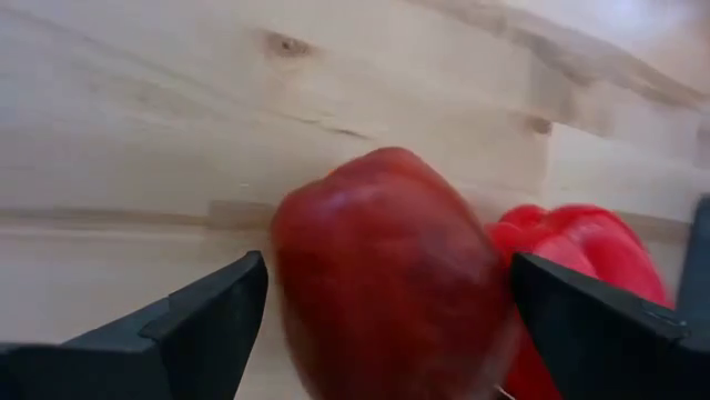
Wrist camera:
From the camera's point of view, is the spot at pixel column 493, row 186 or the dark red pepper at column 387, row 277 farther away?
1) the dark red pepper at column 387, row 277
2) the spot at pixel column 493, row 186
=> 2
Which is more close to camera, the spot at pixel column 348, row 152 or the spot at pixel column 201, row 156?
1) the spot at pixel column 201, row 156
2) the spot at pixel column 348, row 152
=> 1
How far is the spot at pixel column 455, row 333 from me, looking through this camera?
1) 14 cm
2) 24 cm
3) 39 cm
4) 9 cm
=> 4
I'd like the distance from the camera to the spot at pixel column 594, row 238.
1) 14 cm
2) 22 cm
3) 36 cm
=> 1
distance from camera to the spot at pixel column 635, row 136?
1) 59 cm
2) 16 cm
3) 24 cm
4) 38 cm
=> 3
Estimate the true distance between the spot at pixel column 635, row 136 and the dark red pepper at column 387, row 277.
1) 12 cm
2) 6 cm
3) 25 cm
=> 3
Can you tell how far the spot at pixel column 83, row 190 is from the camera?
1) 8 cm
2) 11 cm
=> 2
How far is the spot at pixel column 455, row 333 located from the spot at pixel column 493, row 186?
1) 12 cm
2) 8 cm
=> 1
